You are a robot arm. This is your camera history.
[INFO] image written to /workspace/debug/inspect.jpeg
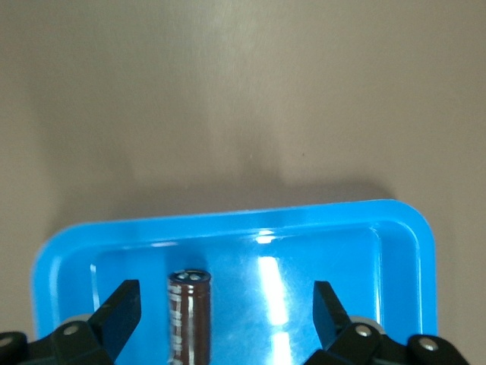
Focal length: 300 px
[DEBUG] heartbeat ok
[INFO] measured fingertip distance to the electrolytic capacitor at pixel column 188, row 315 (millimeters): 43
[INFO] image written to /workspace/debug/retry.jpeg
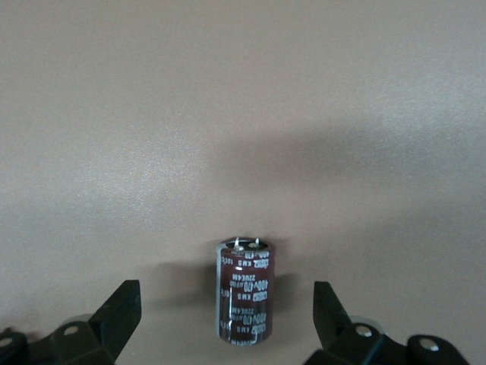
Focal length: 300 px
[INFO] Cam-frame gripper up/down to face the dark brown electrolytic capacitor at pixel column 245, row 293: up
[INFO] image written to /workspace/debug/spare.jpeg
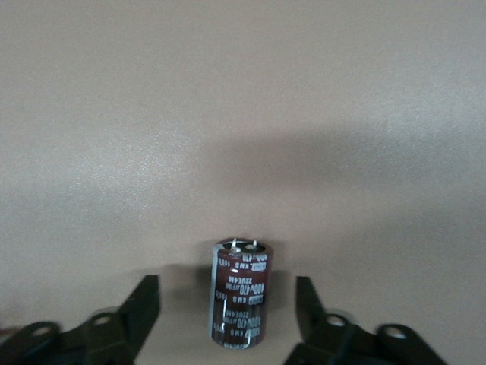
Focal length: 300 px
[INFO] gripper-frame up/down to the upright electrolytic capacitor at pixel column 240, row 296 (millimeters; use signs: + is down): -14
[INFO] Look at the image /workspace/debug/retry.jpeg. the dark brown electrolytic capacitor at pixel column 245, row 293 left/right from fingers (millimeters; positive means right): 10
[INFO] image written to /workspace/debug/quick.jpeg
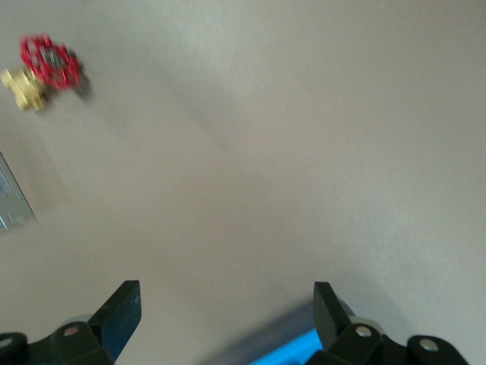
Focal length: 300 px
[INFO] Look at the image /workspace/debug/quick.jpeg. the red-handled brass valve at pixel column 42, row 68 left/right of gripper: left
